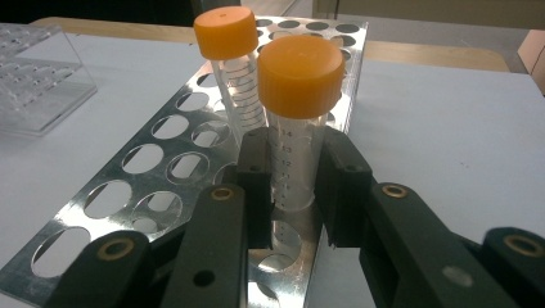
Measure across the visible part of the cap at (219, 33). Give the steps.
True size ≈ 1.9 cm
Edges: (197, 38), (255, 27)
Apparent size = √((255 − 197)² + (38 − 27)²) = 59 px
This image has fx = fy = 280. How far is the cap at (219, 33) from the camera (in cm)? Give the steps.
Depth = focal length × true size / apparent size = 280 × 1.9 / 59 = 9.0 cm
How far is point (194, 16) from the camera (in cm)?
143.7
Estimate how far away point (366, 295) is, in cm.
15.0
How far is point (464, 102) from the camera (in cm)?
26.6
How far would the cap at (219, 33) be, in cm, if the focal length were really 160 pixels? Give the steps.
Depth = focal length × true size / apparent size = 160 × 1.9 / 59 = 5.2 cm
